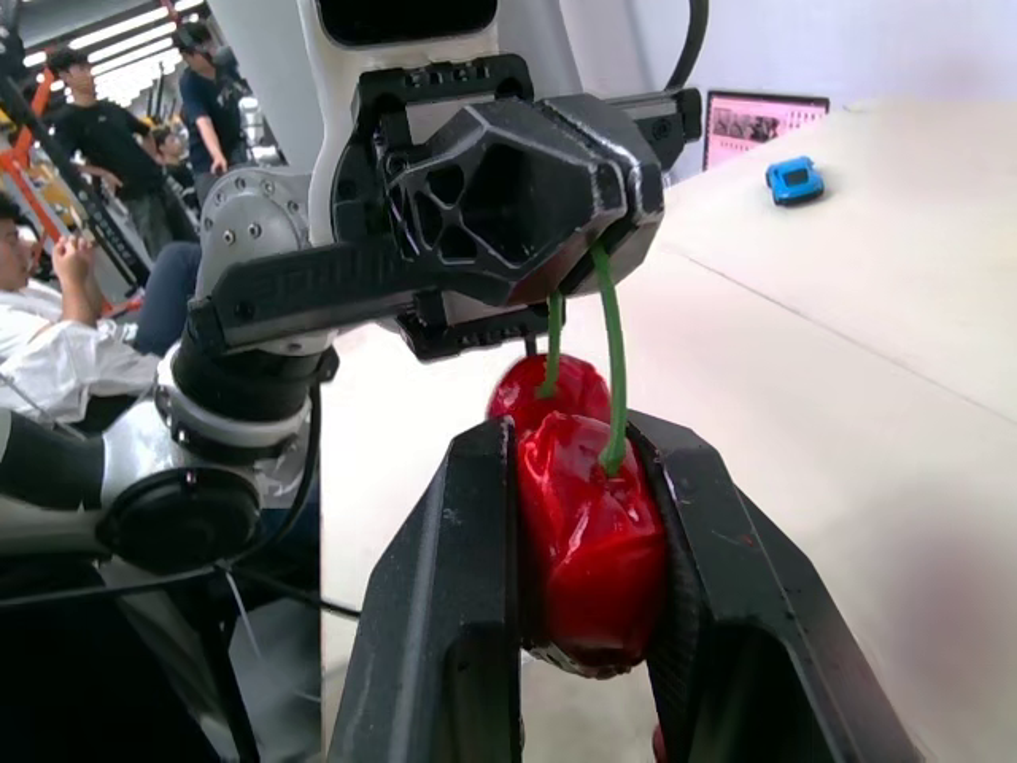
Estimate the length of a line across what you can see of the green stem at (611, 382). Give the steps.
Physical size: about 2.6 cm
Endpoints: (606, 253), (616, 473)
Size in the image = sqrt((616 - 606)^2 + (473 - 253)^2) = 220 px
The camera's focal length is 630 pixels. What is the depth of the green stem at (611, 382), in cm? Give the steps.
Distance from the camera = focal length * physical size / size in the image = 630 * 2.6 / 220 = 7.4 cm
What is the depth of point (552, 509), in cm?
6.9
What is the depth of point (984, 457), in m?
0.298
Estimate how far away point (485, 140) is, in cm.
7.4
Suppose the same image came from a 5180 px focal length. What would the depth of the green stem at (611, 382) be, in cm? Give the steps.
Distance from the camera = focal length * physical size / size in the image = 5180 * 2.6 / 220 = 61.2 cm
